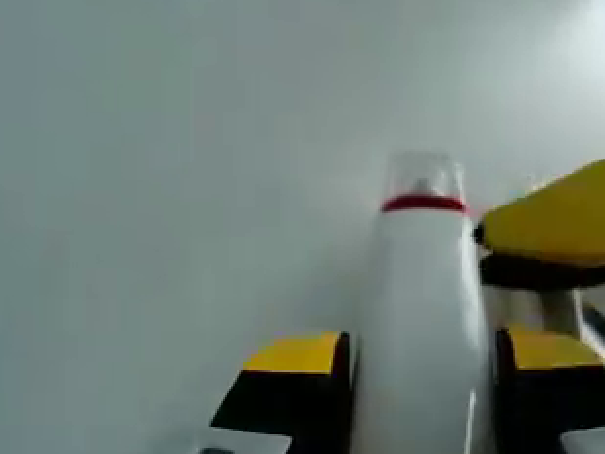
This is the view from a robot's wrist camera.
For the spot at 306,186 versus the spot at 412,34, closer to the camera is the spot at 306,186.
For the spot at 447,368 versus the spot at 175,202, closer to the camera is the spot at 447,368.
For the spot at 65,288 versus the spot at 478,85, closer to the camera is the spot at 65,288.
